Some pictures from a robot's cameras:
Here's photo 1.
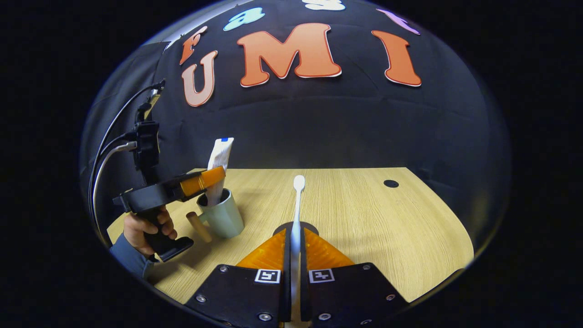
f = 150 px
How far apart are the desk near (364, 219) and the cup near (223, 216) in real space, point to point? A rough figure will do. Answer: 29 cm
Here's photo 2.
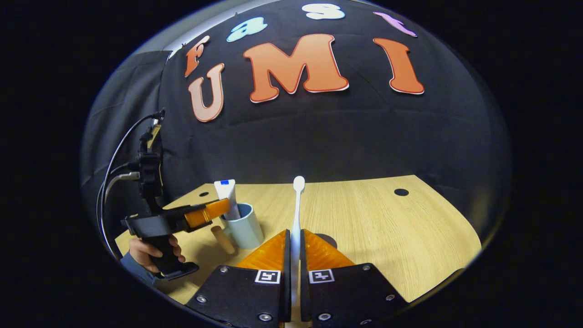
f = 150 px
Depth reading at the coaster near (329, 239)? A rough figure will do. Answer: 28 cm
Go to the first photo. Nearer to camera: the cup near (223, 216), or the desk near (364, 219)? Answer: the cup
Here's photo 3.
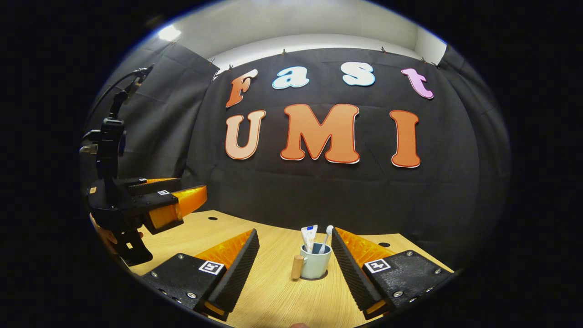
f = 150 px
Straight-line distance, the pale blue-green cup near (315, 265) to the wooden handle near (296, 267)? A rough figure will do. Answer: 5 cm
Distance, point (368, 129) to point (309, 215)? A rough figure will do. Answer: 52 cm
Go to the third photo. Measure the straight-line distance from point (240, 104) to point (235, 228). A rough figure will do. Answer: 79 cm
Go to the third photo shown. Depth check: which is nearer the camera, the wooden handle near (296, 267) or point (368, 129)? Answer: the wooden handle near (296, 267)
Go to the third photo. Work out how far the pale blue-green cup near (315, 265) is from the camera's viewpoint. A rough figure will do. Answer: 27 cm
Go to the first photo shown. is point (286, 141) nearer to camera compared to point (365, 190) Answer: no
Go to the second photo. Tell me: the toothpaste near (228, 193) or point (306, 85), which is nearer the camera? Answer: the toothpaste near (228, 193)
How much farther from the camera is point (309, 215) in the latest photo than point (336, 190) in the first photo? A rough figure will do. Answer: 23 cm
